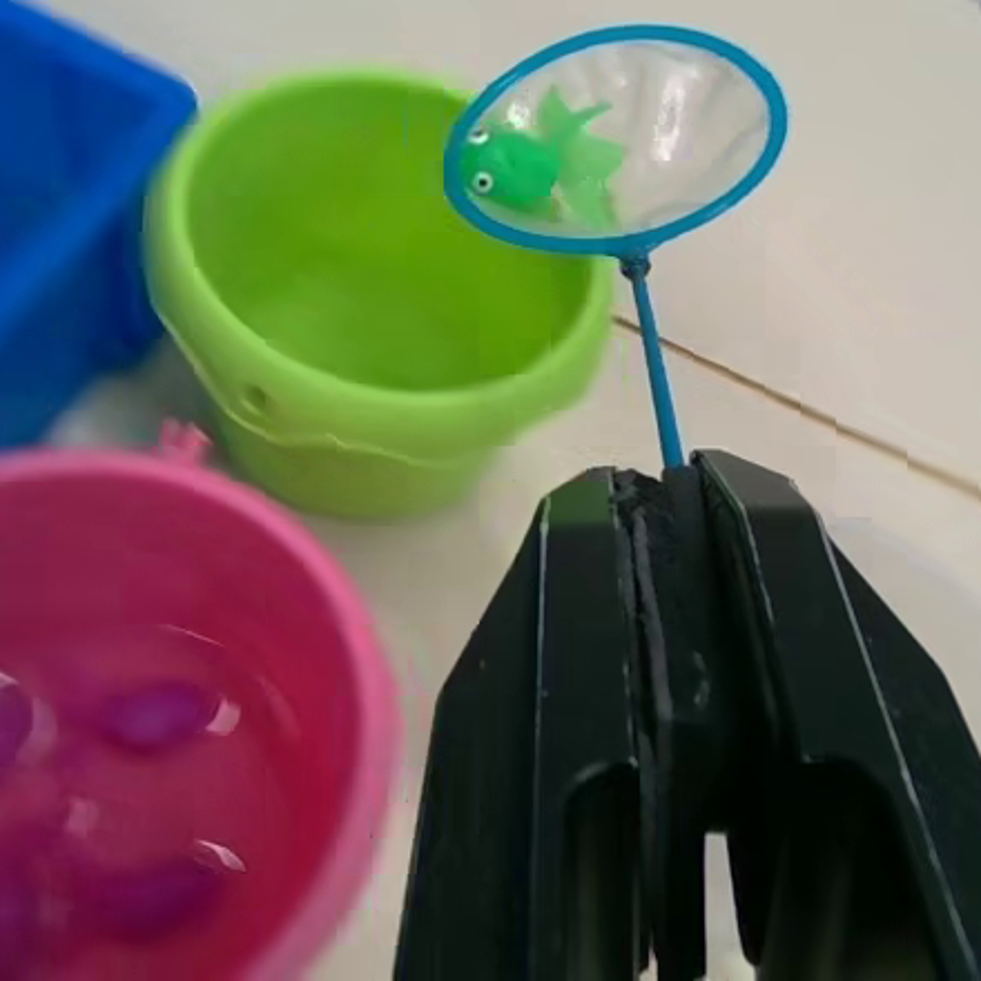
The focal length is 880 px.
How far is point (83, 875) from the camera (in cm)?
18.9
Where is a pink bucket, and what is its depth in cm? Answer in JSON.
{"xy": [83, 578], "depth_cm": 18.9}
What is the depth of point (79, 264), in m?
0.198
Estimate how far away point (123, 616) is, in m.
0.201
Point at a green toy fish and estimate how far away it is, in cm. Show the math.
Location: (516, 168)
Endpoints: (534, 214), (560, 96)
Apparent size = √((560 − 534)² + (214 − 96)²) = 121 px
True size ≈ 2.7 cm
Depth = focal length × true size / apparent size = 880 × 2.7 / 121 = 19.6 cm
